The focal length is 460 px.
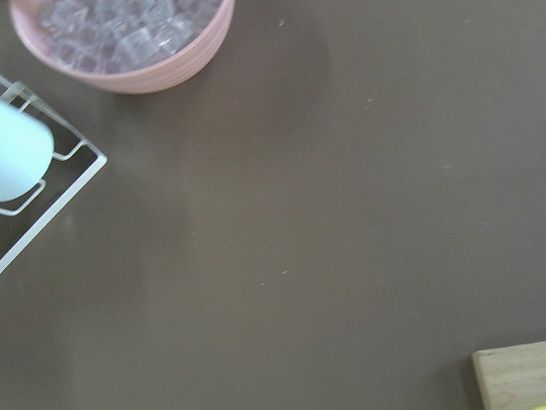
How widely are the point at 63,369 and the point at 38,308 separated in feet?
0.200

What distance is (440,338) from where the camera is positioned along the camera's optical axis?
1.262 ft

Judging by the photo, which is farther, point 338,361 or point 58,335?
point 58,335

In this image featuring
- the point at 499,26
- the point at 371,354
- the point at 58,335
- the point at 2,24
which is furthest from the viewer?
the point at 2,24

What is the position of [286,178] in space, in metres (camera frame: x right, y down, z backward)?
(0.012, -0.025, -0.429)

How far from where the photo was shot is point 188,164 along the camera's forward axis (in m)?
0.441

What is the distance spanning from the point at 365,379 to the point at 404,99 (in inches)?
9.97

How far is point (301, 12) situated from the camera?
1.530ft

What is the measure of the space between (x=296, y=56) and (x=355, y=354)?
28.5 centimetres

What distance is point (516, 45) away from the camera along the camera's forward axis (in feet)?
1.433

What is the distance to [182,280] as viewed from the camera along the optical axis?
416 mm

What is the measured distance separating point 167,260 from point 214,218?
58 mm

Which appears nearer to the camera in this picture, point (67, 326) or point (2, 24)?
point (67, 326)

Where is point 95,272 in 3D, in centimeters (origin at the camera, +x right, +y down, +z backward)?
(-16.4, 6.2, -42.6)

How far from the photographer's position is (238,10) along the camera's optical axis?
0.474 m

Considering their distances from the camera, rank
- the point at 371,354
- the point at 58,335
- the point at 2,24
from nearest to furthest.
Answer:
the point at 371,354 < the point at 58,335 < the point at 2,24

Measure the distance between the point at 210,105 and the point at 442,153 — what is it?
0.730 ft

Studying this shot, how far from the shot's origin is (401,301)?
0.394 metres

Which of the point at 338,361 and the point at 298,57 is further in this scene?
the point at 298,57

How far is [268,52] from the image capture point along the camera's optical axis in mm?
460

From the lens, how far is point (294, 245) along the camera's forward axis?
0.413 meters

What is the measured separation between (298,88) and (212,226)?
157mm

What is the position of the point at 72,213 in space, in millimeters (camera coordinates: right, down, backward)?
(-191, 9, -441)
